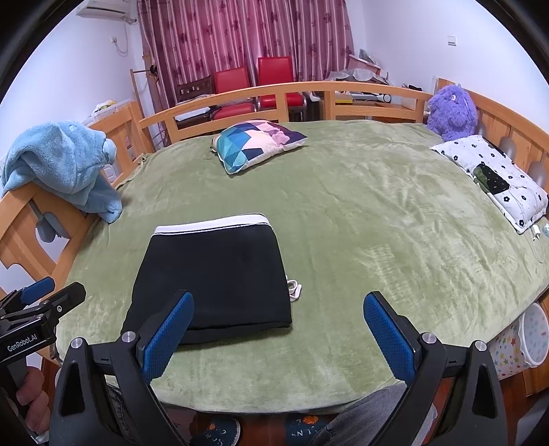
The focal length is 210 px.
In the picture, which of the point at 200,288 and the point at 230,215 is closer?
the point at 200,288

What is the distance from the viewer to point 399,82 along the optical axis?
1.462m

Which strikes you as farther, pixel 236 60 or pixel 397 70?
pixel 236 60

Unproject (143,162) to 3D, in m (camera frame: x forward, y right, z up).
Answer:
(1.049, -0.781, 0.368)

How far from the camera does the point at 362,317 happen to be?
0.324 m

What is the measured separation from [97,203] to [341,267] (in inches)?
34.78

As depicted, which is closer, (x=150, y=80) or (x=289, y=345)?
(x=289, y=345)

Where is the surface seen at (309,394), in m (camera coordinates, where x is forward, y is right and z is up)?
(0.242, 0.053, -0.261)

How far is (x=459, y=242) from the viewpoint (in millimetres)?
394

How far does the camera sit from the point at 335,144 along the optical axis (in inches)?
34.38

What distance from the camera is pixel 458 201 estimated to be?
1.670ft

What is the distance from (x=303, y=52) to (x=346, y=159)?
1992 millimetres

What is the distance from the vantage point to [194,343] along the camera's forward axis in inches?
12.08

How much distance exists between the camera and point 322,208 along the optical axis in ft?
1.833

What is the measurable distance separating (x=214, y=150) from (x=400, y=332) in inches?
38.98

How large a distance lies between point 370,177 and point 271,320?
568mm

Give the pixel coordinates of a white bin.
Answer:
(533, 338)

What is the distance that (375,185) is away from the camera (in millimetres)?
618
